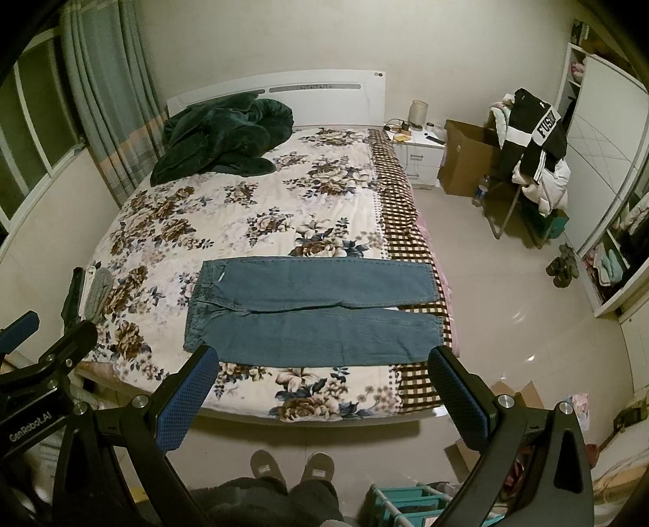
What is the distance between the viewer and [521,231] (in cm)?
164.4

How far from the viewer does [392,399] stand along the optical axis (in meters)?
0.649

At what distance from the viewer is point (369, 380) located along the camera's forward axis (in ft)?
2.229

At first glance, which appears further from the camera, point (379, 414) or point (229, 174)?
point (229, 174)

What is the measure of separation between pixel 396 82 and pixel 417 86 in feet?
0.603

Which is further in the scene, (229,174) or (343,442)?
(229,174)

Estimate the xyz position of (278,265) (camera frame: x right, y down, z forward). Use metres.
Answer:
(-0.159, -0.036, 0.883)

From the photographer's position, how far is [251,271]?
0.874 metres

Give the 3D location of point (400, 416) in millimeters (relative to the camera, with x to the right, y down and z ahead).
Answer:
(253, 454, 676)

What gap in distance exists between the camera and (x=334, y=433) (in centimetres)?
94.9

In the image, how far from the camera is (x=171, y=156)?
4.117 feet

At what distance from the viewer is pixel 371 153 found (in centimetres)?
136.9

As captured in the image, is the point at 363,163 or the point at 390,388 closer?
the point at 390,388

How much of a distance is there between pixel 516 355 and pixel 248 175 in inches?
73.60

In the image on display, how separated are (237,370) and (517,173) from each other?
1876mm

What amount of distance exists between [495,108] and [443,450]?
2.209 metres

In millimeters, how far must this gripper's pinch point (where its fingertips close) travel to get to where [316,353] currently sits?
625

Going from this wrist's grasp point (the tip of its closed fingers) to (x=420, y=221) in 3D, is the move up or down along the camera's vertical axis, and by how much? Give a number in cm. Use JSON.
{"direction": "up", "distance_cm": 27.6}

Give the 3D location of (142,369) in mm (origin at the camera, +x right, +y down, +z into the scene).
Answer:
(-630, 330, 655)

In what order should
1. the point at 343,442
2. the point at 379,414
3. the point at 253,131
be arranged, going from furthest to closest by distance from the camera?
the point at 253,131 > the point at 343,442 > the point at 379,414

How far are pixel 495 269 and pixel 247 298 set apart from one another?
5.246 ft

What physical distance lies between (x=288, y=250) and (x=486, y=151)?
172.4 cm

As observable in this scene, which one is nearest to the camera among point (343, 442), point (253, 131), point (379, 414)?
point (379, 414)

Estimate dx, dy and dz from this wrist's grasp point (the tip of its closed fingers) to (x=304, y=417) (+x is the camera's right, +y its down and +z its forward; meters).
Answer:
(-0.052, 0.381, 0.512)

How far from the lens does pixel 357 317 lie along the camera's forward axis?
0.764 meters

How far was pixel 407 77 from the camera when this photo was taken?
54.59 inches

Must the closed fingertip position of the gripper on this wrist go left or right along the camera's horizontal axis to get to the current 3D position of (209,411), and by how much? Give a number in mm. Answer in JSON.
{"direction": "left", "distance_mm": 378}
